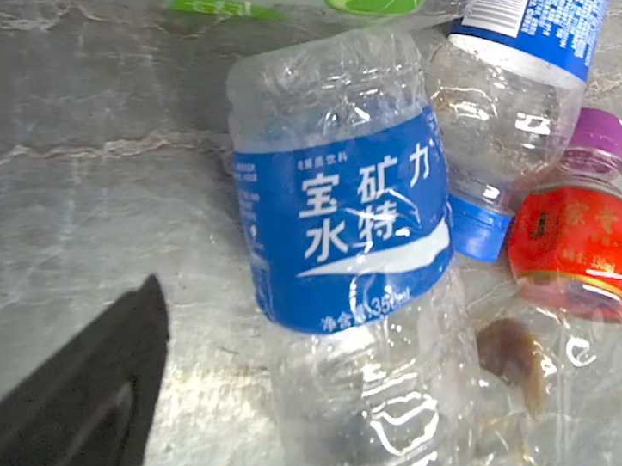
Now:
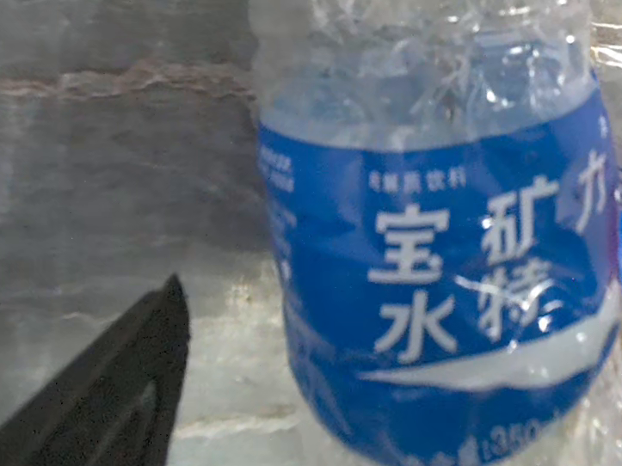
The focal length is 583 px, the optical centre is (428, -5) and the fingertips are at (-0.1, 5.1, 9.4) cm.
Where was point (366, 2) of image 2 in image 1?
[291, 73]
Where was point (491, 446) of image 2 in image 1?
[372, 309]
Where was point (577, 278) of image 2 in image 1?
[413, 212]
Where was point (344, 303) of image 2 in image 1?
[285, 234]
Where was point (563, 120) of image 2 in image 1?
[398, 127]
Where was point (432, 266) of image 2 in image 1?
[332, 204]
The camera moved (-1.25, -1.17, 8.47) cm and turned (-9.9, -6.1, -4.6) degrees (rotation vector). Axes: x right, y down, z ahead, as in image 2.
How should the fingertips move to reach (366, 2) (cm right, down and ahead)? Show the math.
Same point in image 1: (291, 73)
Lens distortion: small, but non-square pixels can throw off triangulation
Depth by eye ≈ 8.6 cm
Right of the camera = (x − centre x) × depth / focal length = (366 − 428) × 8.6 / 583 = -0.9 cm
Down from the camera = (y − centre y) × depth / focal length = (2 − (-5)) × 8.6 / 583 = 0.1 cm
From the fingertips = (right, down, depth) − fingertips = (-0.9, 0.1, 8.6) − (-0.1, 5.1, 9.4) = (-0.8, -5.0, -0.8) cm
Between the fingers? no
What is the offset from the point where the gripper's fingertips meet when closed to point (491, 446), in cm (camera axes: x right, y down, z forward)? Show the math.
Same point in image 1: (372, 309)
Lens distortion: small
Corrected for the turn = (372, 309) rotated by (9.9, 6.1, 4.6) degrees = (417, 185)
Disparity in y = 185 − 446 = -261 px
Pixels from centre = 185 − (-5) = 190 px
Depth = (focal length × move down − pixels from centre × move ahead) / disparity = (583 × (-1.17) − 190 × 8.47) / (-261) = (-682.11 − 1609.3) / (-261) = -2291.41 / (-261) = 8.8 cm
Right of the camera ≈ 0.9 cm
Down from the camera ≈ 6.4 cm
From the fingertips = (right, down, depth) − fingertips = (0.9, 6.4, 8.8) − (-0.1, 5.1, 9.4) = (1.0, 1.3, -0.6) cm
Between the fingers? yes
